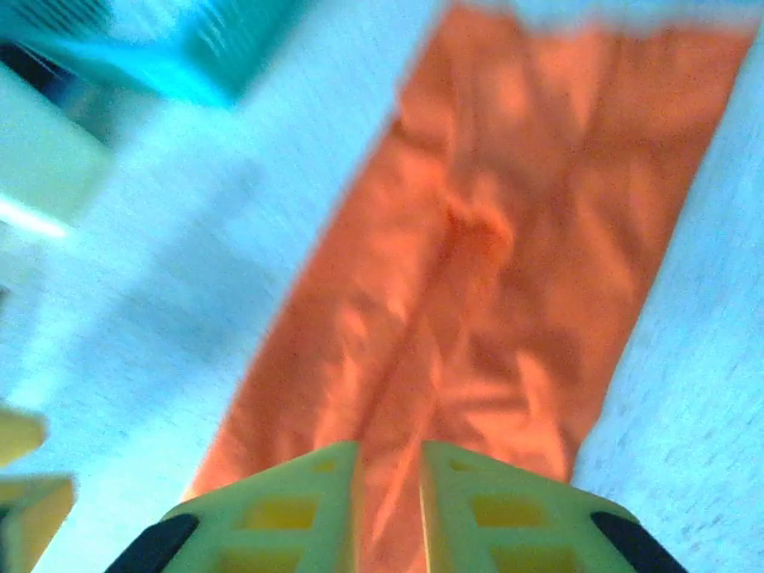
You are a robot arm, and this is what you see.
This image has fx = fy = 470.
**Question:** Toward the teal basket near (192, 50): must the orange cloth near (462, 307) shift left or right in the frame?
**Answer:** left

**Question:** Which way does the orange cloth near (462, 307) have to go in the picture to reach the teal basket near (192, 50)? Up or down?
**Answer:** up

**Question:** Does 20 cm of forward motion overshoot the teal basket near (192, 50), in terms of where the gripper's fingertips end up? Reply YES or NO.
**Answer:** NO

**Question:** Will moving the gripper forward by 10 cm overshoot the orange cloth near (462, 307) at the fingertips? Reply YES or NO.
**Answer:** NO

